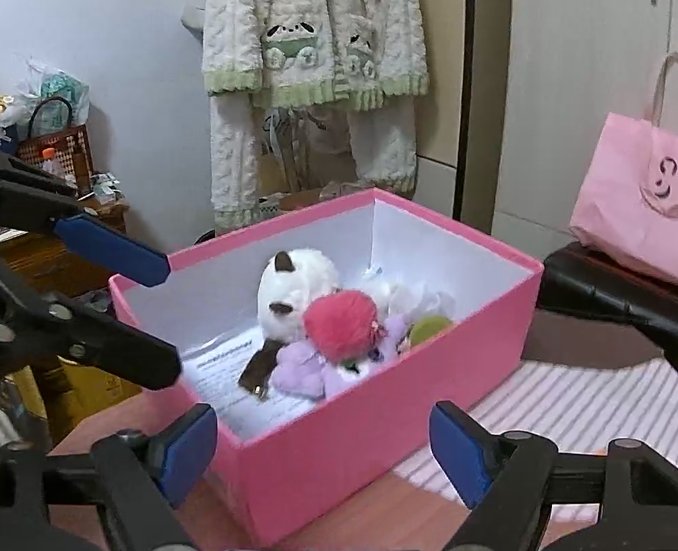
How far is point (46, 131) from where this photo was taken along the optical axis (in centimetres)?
120.5

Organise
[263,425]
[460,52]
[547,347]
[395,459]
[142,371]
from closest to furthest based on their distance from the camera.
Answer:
1. [142,371]
2. [395,459]
3. [263,425]
4. [547,347]
5. [460,52]

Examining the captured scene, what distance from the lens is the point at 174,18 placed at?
1396mm

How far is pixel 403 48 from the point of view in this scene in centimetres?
112.8

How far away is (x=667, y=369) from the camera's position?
17.34 inches

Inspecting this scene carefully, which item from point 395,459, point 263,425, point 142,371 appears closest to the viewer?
point 142,371

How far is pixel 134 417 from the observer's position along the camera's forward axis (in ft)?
1.273

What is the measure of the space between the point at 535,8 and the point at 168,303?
3.149ft

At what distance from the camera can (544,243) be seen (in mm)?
1102

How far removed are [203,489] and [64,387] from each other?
1.088 m

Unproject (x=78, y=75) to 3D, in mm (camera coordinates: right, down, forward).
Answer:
(-781, -618, 1286)

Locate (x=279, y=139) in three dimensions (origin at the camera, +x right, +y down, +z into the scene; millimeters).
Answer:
(-199, -459, 1646)

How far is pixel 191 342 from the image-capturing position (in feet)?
1.435

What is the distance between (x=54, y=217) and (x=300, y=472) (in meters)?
0.190

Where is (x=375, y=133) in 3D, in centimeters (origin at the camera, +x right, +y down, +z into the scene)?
(10.1, -38.9, 133.1)

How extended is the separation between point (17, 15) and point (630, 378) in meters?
1.617

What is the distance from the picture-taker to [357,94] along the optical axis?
1.160m

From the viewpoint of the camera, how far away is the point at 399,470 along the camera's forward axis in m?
0.347

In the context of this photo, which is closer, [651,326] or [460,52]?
[651,326]

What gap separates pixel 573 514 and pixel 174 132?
5.253 feet

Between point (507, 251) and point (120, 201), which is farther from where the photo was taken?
point (120, 201)

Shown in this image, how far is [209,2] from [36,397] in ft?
3.205

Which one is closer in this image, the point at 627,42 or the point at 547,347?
the point at 547,347
